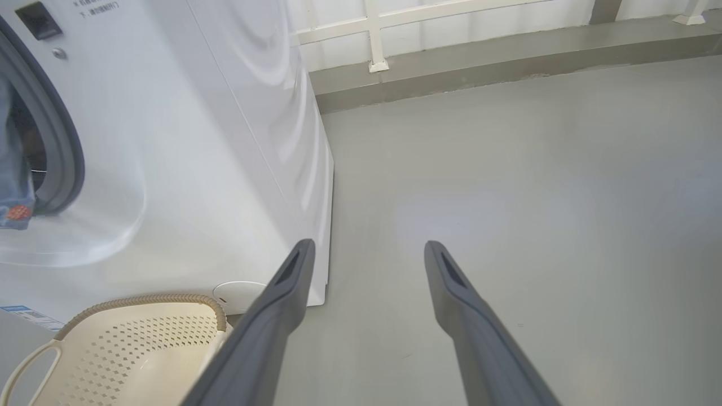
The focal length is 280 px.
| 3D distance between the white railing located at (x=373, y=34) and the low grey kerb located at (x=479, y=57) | 369 mm. |
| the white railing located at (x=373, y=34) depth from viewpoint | 846 mm. |
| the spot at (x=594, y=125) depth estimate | 657 mm. |
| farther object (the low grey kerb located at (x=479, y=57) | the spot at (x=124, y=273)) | The low grey kerb located at (x=479, y=57). |
